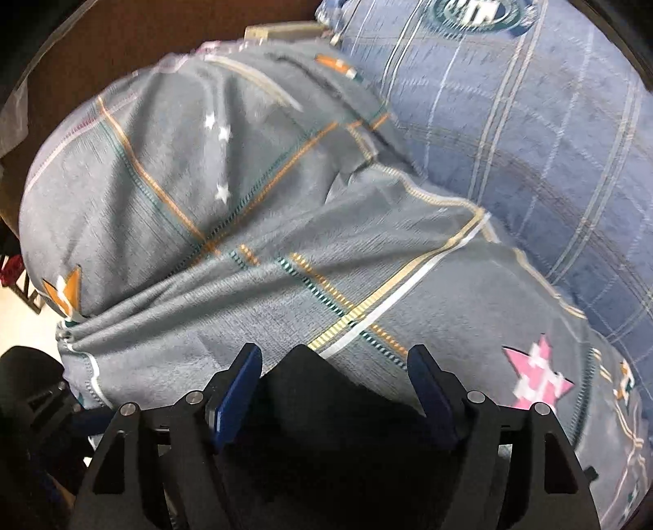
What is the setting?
It looks like an indoor spot filled with rumpled fabric, with a brown surface and a bright floor partly visible at the left.

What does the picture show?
A black gripper with blue pads is in front of a bunched grey cloth decorated with stars and stitched-looking lines, with blue plaid fabric behind it.

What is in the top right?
Blue plaid fabric

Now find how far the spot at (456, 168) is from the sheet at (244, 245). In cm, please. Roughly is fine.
26 cm or so.

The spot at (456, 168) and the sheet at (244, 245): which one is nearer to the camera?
Going with the sheet at (244, 245).

